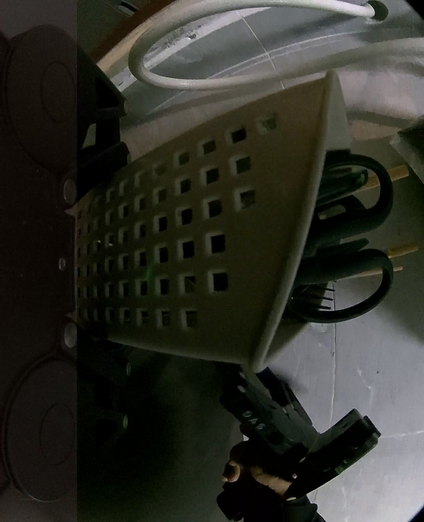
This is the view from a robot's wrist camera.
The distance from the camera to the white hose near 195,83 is 11.9 inches.
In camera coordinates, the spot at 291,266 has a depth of 2.0 inches.
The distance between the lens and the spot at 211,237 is 2.6 inches.
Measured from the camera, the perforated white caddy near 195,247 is 2.7 inches away.
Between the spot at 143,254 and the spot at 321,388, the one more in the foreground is the spot at 143,254.
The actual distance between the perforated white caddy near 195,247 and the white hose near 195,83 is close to 14.3 inches.
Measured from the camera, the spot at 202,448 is 9.2 inches away.
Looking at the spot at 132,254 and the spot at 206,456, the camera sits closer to the spot at 132,254.
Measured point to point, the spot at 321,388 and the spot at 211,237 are 17.1 inches apart.
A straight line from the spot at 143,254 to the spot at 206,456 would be 11.5 inches long.
